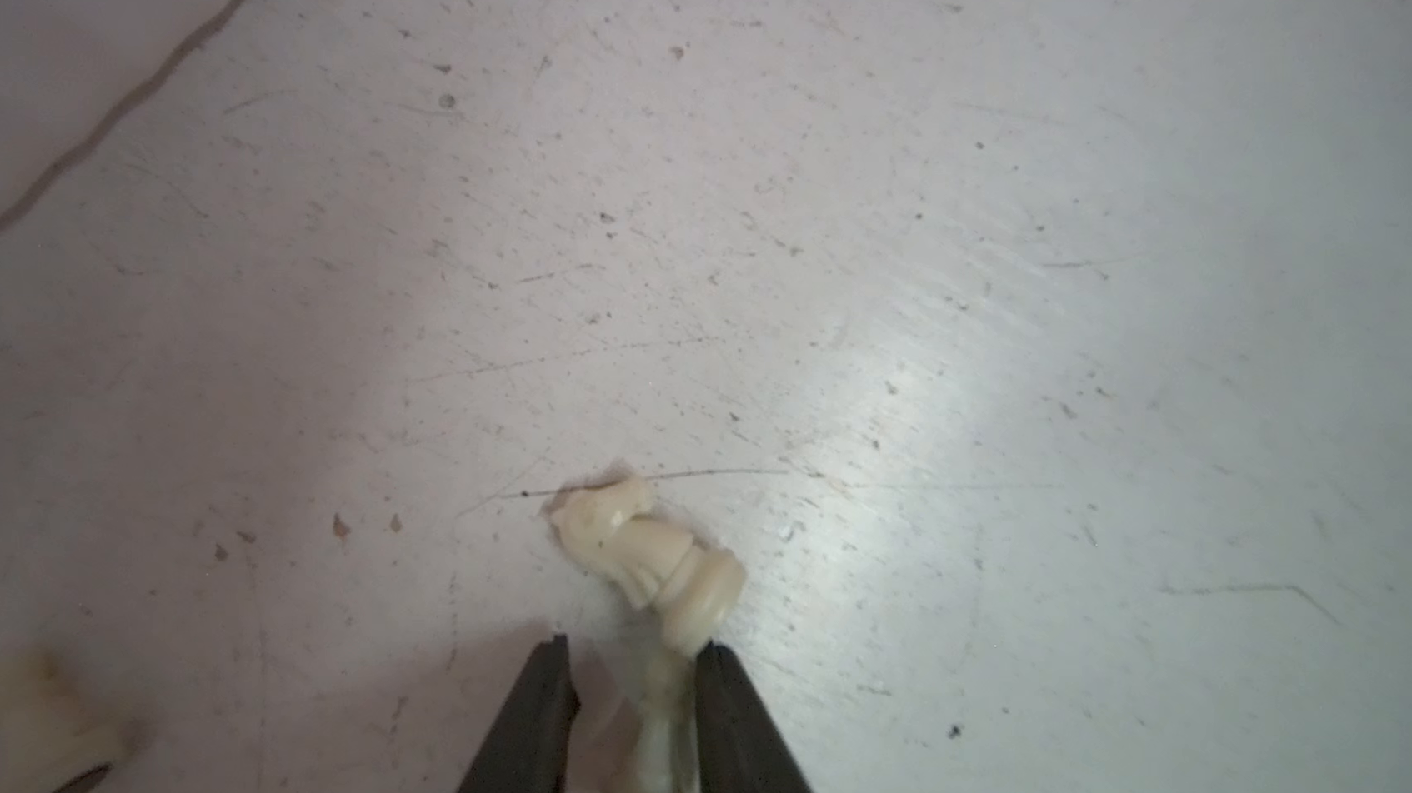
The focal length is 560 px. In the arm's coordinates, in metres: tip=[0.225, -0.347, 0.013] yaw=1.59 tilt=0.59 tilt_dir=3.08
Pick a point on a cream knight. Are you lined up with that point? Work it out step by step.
Cream knight: pixel (644, 551)
Going straight down, the gripper lands at: (627, 667)
Offset right in the image ≈ 0.002 m
Offset up in the image ≈ 0.020 m
Image right, in the arm's axes = (cos(yaw), sin(yaw)) = (cos(1.59), sin(1.59)) = (-0.019, 1.000)
Image up, in the arm's axes = (-sin(yaw), cos(yaw)) = (-1.000, -0.019)
Move = offset right · image right + offset up · image up = 0.002 · (-0.019, 1.000) + 0.020 · (-1.000, -0.019) = (-0.020, 0.002) m
New position = tip + move = (0.225, -0.347) + (-0.020, 0.002) = (0.205, -0.345) m
Length of the move = √((-0.020)² + 0.002²) = 0.02010 m
Lined up (within 0.02 m)? 0.02010 ≥ 0.02, so no
